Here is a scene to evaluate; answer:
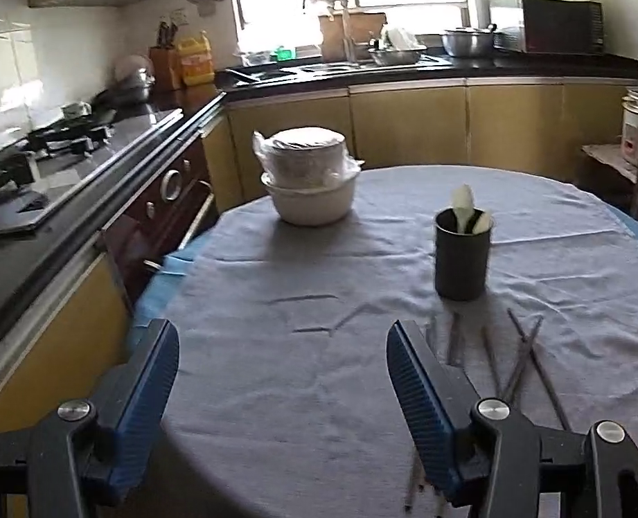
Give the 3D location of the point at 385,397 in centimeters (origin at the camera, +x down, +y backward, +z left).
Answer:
(14.5, -42.8, -7.1)

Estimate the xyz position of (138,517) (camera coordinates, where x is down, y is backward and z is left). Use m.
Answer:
(0.406, -0.523, 0.261)

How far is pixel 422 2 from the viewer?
1721 mm

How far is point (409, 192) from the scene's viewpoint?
875 mm

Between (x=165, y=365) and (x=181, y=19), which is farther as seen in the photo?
(x=181, y=19)

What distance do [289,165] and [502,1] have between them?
1.488 metres

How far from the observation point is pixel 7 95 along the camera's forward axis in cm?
93.3

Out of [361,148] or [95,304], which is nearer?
[95,304]

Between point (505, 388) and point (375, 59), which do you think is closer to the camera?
point (505, 388)

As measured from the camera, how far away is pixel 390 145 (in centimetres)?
145.3

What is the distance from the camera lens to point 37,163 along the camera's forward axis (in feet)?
2.550

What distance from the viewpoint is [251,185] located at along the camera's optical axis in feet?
4.996

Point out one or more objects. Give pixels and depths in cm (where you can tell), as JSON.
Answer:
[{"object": "microwave", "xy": [549, 23], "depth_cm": 135.5}, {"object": "gas stove", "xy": [30, 165]}, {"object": "sink", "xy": [336, 62]}]

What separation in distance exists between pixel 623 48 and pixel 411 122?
1091 millimetres

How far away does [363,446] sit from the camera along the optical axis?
0.379m

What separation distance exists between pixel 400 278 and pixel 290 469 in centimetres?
33.0

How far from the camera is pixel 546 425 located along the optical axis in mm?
359

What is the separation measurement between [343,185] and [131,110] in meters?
0.983
